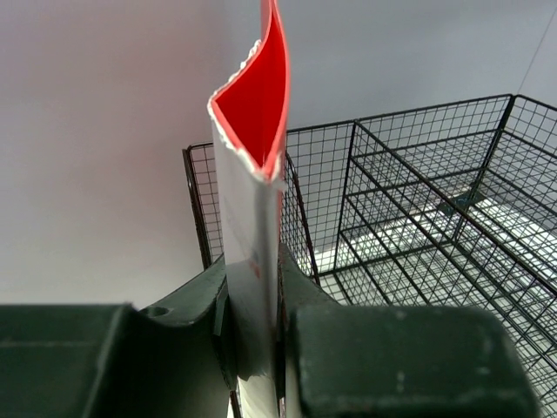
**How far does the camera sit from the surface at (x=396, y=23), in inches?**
15.3 inches

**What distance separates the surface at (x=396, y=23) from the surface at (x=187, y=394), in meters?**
0.441 meters

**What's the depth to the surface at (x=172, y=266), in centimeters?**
43.5 centimeters

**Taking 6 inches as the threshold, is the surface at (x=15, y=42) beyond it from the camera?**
yes

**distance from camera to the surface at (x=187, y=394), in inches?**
2.4 inches

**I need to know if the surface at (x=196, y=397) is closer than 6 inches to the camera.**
yes

